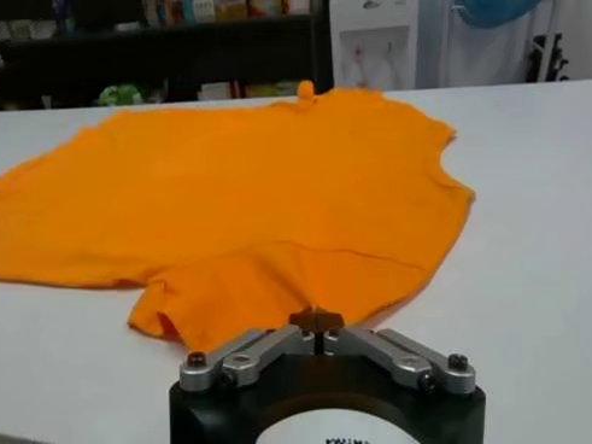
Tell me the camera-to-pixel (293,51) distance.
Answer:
177.1 cm
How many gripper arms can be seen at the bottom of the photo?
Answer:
There are two gripper arms.
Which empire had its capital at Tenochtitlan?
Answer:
The Aztec Empire
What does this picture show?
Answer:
An orange shirt lies spread out on a white table in front of a robot gripper, with dark shelves in the background.
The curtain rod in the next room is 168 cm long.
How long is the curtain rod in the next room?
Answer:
168 cm
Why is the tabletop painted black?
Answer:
The tabletop isn't black; it is white.
